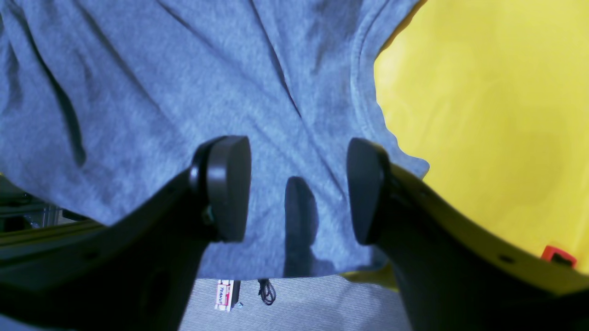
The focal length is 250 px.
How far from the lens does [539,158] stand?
0.180 meters

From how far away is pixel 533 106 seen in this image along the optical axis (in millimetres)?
180

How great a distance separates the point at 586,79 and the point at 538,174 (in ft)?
0.243

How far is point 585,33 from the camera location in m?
0.173

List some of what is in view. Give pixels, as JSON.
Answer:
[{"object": "t-shirt", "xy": [185, 68]}]

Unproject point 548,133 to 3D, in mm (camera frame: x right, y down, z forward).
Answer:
(182, -24, 179)

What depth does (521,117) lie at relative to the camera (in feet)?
0.595

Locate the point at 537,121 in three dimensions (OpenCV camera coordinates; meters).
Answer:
(0.175, -0.032, 0.180)

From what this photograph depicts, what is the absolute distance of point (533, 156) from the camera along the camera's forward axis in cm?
18.0

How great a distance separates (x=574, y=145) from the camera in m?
0.176

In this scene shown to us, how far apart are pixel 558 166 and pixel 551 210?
0.104 feet

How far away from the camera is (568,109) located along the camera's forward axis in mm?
177

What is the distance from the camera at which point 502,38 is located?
0.184m
